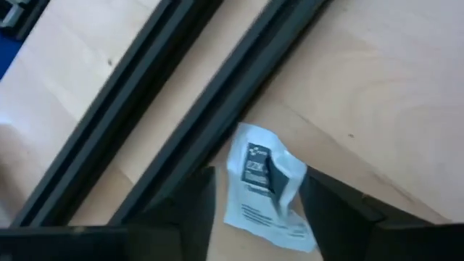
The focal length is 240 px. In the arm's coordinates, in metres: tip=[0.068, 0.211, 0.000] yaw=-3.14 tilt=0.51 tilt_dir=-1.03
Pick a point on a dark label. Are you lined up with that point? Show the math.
Dark label: at (262, 184)
Going straight down, the gripper lands at: (257, 173)
Gap right in the picture ≈ 0.002 m
Gap up in the picture ≈ -0.005 m
Picture right, in the arm's axes = (cos(yaw), sin(yaw)) = (cos(-3.14), sin(-3.14)) = (-1.000, -0.002)
Picture up, in the arm's axes = (-sin(yaw), cos(yaw)) = (0.002, -1.000)
Move = gap right * picture right + gap up * picture up = 0.002 * (-1.000, -0.002) + (-0.005) * (0.002, -1.000) = (-0.002, 0.005) m
New position = tip + move = (0.068, 0.211) + (-0.002, 0.005) = (0.066, 0.216) m
Length of the move = sqrt((-0.002)^2 + 0.005^2) = 0.005 m
Lined up (within 0.02 m)? 0.005 < 0.02, so yes
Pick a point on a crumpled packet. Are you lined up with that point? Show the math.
Crumpled packet: at (291, 174)
Going straight down, the gripper lands at: (257, 173)
Gap right in the picture ≈ 0.016 m
Gap up in the picture ≈ 0.000 m
Picture right, in the arm's axes = (cos(yaw), sin(yaw)) = (cos(-3.14), sin(-3.14)) = (-1.000, -0.002)
Picture up, in the arm's axes = (-sin(yaw), cos(yaw)) = (0.002, -1.000)
Move = gap right * picture right + gap up * picture up = 0.016 * (-1.000, -0.002) + 0.000 * (0.002, -1.000) = (-0.016, 0.000) m
New position = tip + move = (0.068, 0.211) + (-0.016, 0.000) = (0.052, 0.211) m
Length of the move = sqrt((-0.016)^2 + 0.000^2) = 0.016 m
Lined up (within 0.02 m)? 0.016 < 0.02, so yes
